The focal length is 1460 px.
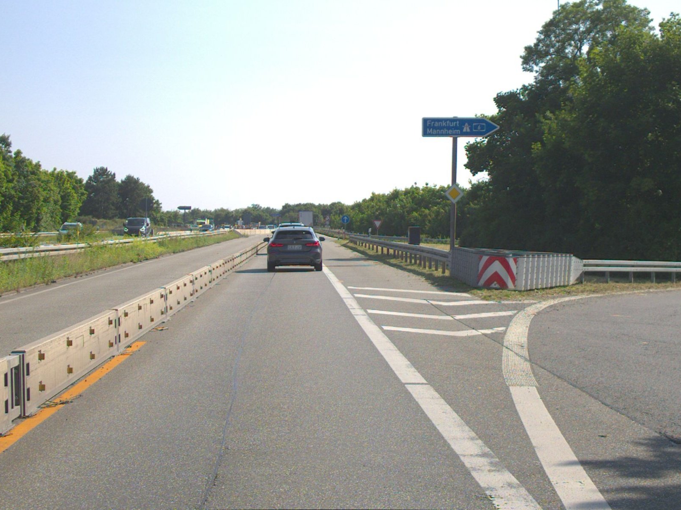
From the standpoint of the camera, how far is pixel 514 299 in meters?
30.1

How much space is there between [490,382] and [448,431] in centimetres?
359

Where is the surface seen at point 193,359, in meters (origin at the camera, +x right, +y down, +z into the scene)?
(-1.71, 1.21, 16.96)

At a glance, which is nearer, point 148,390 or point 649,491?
point 649,491

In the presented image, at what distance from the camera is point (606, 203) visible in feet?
190

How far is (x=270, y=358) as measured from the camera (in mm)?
16902

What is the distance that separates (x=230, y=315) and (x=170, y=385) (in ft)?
34.9

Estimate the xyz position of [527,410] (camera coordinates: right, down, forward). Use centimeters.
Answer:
(157, 130, 1225)

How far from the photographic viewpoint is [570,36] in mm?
70226

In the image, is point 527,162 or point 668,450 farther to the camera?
point 527,162

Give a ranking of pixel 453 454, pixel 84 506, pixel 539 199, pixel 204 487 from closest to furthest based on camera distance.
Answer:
pixel 84 506 < pixel 204 487 < pixel 453 454 < pixel 539 199

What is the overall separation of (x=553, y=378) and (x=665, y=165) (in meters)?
43.9

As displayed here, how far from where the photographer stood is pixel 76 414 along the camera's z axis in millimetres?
12020

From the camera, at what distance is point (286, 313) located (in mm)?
24965

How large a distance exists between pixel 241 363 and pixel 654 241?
4329cm

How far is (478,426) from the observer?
11328 millimetres

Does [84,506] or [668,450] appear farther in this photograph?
[668,450]

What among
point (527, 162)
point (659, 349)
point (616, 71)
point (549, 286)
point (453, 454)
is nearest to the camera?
point (453, 454)

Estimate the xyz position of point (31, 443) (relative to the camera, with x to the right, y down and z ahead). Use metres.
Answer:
(-2.19, 1.33, 10.33)

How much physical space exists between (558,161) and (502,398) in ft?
162

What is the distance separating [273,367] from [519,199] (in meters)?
51.8

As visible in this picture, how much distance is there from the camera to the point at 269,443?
1034 cm

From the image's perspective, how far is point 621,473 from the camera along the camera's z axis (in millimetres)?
9315
